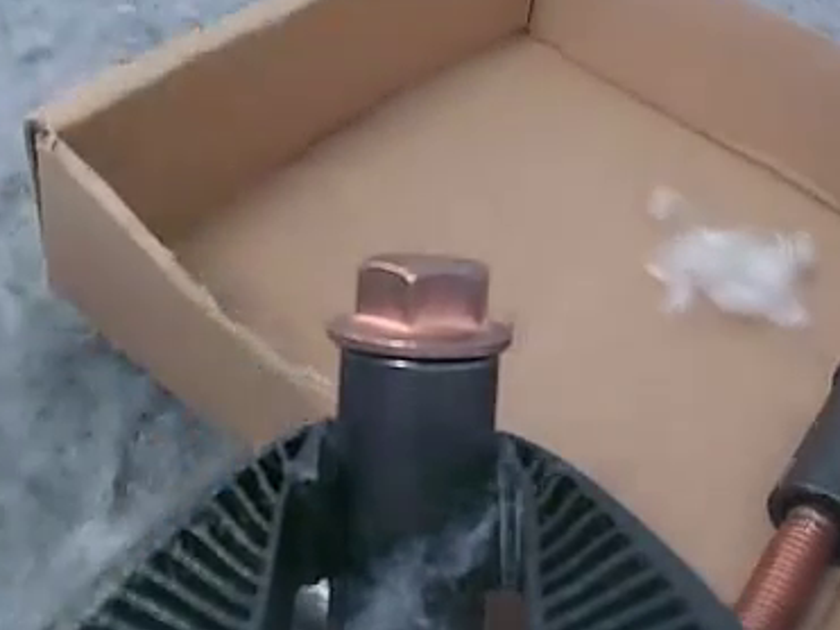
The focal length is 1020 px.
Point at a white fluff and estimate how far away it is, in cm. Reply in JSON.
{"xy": [739, 266], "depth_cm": 22.1}
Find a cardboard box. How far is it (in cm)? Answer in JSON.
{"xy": [275, 82], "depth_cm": 20.8}
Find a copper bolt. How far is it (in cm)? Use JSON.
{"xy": [420, 322], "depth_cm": 10.4}
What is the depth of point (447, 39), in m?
0.256
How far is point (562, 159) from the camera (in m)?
0.248
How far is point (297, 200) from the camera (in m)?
0.221
